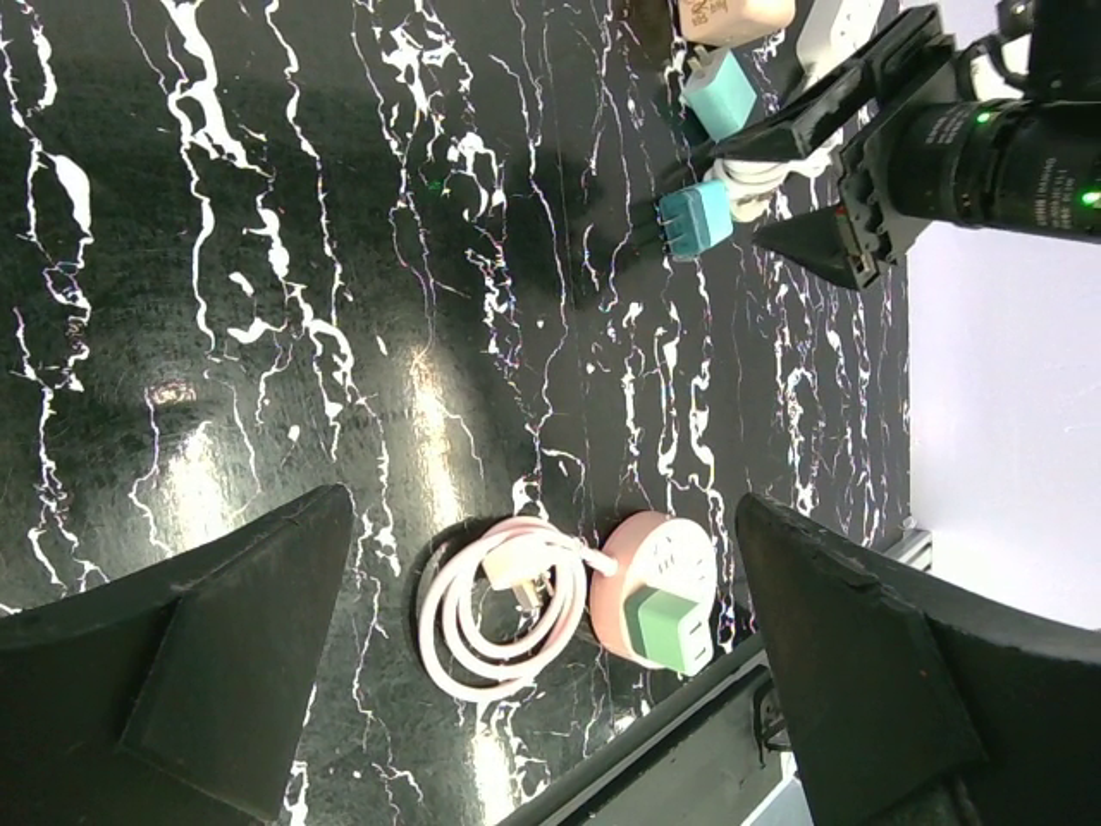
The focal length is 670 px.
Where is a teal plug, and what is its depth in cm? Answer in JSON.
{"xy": [697, 222], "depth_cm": 44.2}
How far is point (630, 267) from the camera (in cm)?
44.0
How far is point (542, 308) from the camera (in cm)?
39.2
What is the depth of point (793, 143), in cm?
33.7
